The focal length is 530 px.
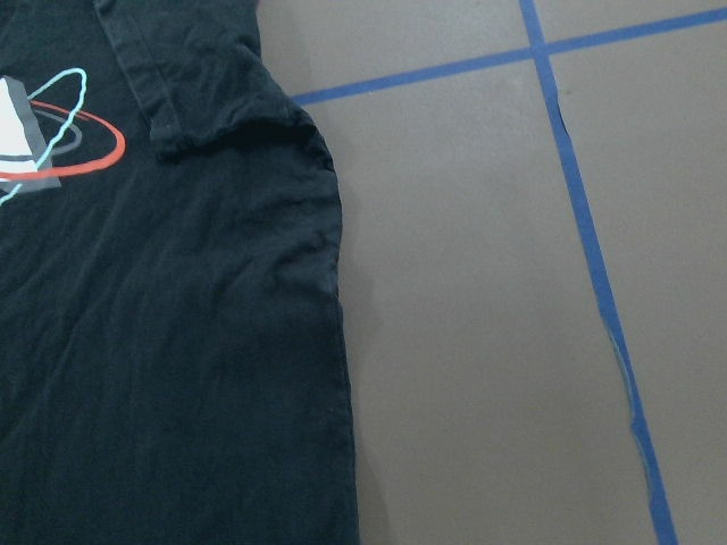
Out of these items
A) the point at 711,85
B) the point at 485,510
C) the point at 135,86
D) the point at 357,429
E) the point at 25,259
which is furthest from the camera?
the point at 135,86

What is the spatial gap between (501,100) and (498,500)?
0.253 metres

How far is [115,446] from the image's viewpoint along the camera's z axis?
0.325 meters

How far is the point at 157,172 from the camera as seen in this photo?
38.0 centimetres

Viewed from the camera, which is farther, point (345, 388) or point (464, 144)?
point (464, 144)

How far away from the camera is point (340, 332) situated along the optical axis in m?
0.321

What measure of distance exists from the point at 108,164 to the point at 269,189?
0.427 feet

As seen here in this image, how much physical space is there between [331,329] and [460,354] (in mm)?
79

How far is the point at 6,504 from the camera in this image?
1.065ft

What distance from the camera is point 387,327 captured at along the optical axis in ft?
1.068

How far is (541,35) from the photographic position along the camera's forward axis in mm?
369

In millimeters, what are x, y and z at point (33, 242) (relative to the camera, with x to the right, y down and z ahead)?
(-240, -21, 379)

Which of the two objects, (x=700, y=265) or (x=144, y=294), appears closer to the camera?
(x=700, y=265)

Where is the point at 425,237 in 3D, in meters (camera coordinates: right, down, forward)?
(0.039, -0.021, 0.339)

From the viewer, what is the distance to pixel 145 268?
35.6cm

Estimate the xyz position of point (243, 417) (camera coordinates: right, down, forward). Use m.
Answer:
(-0.074, 0.089, 0.319)

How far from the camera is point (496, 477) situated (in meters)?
0.291

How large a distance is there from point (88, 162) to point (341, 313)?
23.1 cm

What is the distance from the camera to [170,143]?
375mm

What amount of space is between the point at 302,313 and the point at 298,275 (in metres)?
0.026

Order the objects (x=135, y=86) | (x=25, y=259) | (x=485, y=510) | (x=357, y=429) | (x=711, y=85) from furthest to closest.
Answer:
1. (x=135, y=86)
2. (x=25, y=259)
3. (x=711, y=85)
4. (x=357, y=429)
5. (x=485, y=510)

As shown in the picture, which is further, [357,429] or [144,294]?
[144,294]

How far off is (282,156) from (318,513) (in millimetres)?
229
